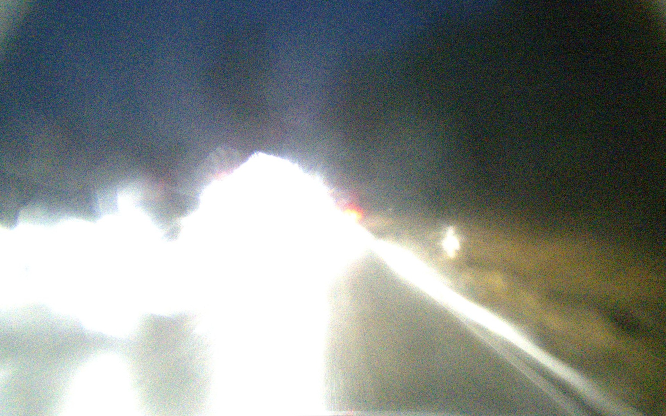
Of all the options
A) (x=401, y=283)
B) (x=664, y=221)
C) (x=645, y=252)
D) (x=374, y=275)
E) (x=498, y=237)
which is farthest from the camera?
(x=498, y=237)

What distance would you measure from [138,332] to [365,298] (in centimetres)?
381

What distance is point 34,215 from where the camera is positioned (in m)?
7.62

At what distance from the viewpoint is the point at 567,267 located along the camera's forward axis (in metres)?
9.17

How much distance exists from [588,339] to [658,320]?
1.22 m

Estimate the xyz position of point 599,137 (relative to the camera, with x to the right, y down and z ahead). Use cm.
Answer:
(763, -186, 1634)

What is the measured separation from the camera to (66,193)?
7.72 meters

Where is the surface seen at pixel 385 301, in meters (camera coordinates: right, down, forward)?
(0.75, 1.48, 8.96)

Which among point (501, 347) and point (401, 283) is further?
point (401, 283)

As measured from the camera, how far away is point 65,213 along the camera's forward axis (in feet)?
25.3

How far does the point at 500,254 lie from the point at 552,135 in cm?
1313

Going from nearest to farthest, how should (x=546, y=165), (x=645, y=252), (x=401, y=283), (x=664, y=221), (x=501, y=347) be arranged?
(x=501, y=347) < (x=645, y=252) < (x=664, y=221) < (x=401, y=283) < (x=546, y=165)

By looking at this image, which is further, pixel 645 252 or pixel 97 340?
pixel 645 252

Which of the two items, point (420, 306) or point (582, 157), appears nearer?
point (420, 306)

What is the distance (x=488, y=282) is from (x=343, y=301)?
244 centimetres

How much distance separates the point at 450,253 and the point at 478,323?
5181 millimetres

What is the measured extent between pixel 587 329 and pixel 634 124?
9.04 m

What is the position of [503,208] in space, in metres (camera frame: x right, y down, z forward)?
(5.40, 0.13, 18.28)

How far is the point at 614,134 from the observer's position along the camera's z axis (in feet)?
44.4

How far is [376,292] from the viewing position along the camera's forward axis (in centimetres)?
978

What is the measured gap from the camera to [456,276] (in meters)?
10.7

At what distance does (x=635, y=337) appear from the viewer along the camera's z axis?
5.09 meters

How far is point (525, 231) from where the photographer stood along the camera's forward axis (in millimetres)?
12982
